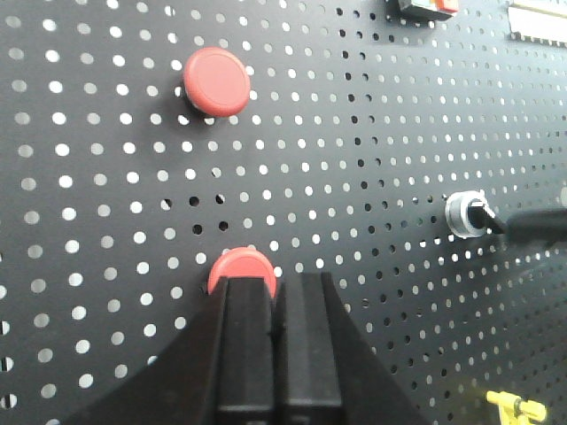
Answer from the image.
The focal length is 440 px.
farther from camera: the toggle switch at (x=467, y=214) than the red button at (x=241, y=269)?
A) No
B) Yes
B) Yes
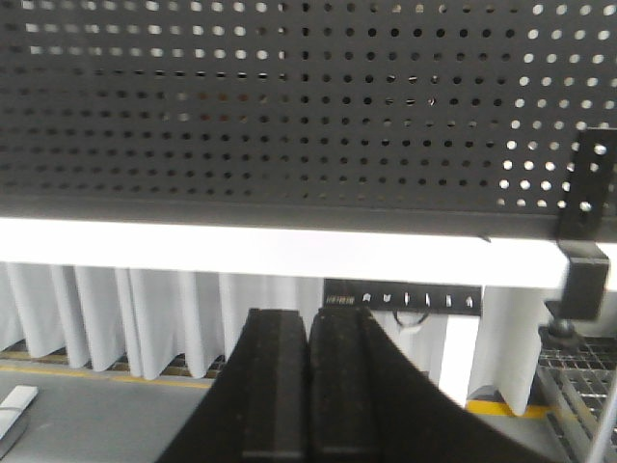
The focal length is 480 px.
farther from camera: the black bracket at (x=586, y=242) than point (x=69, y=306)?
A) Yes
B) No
B) No
